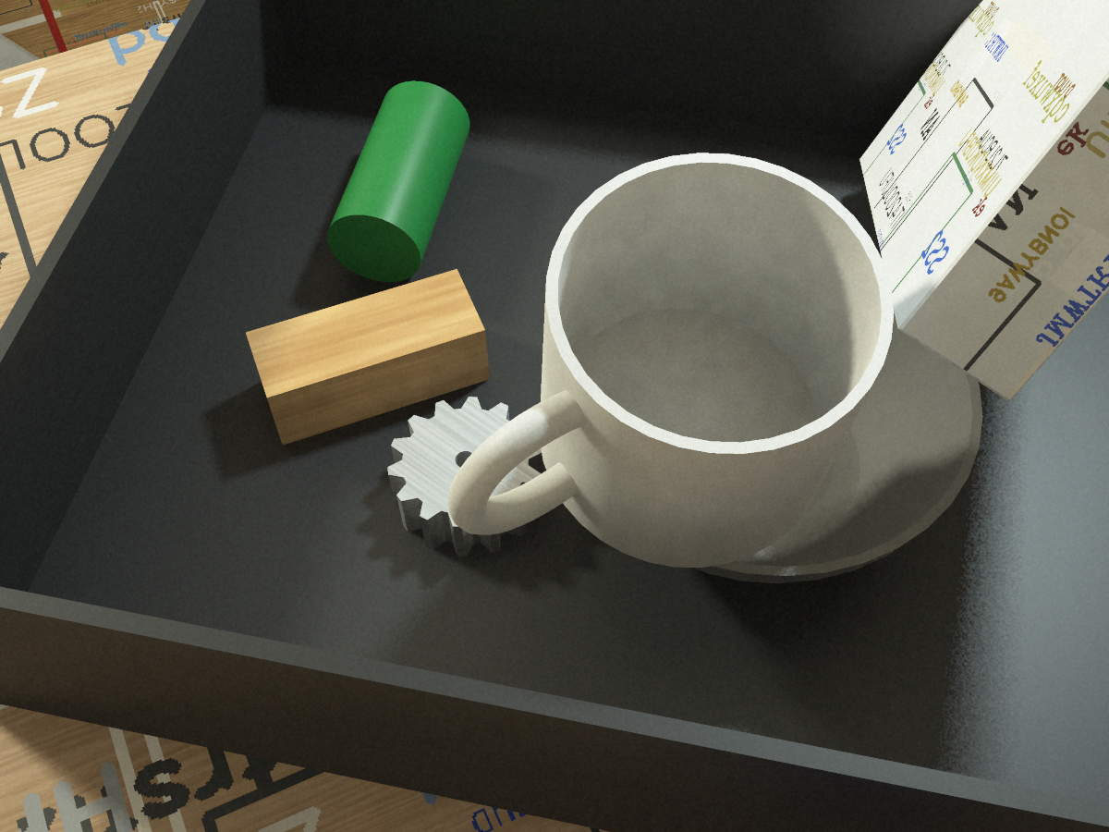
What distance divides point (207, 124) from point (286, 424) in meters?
0.13

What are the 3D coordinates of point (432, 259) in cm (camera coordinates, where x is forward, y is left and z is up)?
(51.8, 4.6, 5.9)

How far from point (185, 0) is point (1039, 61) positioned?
1.80m

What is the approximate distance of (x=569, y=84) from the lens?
0.56 metres

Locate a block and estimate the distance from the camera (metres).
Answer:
[370,355], 0.457 metres

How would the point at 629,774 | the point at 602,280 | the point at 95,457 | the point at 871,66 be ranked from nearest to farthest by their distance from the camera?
the point at 629,774 < the point at 602,280 < the point at 95,457 < the point at 871,66

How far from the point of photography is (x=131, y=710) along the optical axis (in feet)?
1.31

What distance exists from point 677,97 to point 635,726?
30.1 cm

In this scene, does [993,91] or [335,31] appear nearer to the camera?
[993,91]

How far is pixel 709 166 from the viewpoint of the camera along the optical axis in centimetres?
35.6

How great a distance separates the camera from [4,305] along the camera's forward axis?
0.51 metres

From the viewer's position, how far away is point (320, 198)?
21.16 inches

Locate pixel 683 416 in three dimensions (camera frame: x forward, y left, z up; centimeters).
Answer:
(40.6, -3.8, 0.0)

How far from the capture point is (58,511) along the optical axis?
451 mm

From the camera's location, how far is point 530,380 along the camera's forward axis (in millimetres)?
484

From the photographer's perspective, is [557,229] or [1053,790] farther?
[557,229]

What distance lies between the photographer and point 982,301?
1.160 feet

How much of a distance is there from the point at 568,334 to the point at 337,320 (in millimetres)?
106
